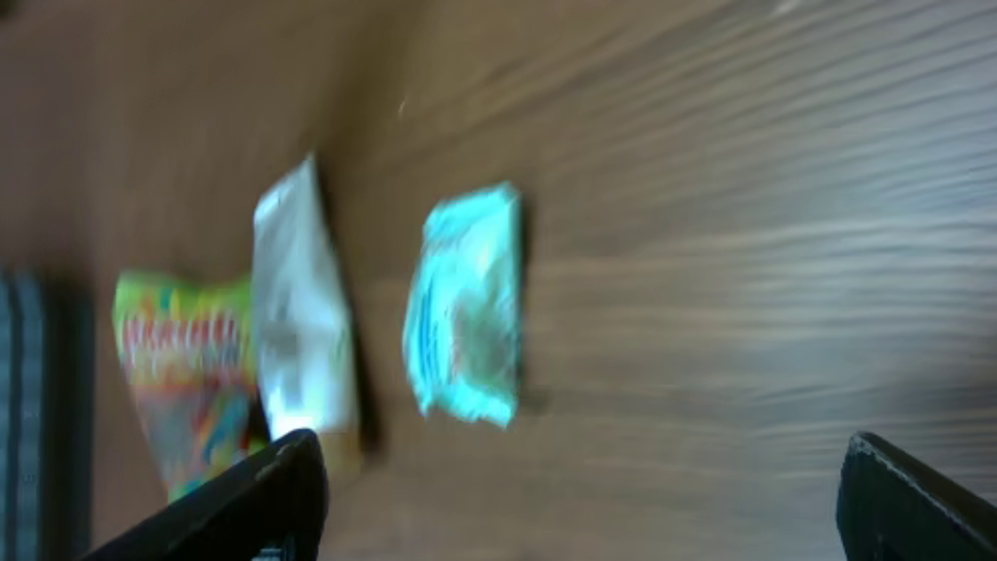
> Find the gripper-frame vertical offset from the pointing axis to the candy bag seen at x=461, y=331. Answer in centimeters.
12.1 down
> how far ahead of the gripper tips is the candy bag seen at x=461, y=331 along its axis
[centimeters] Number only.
21.8
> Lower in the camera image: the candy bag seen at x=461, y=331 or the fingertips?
the fingertips
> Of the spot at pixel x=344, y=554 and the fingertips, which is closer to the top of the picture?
the fingertips
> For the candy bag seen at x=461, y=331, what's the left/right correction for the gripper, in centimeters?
6.3 left
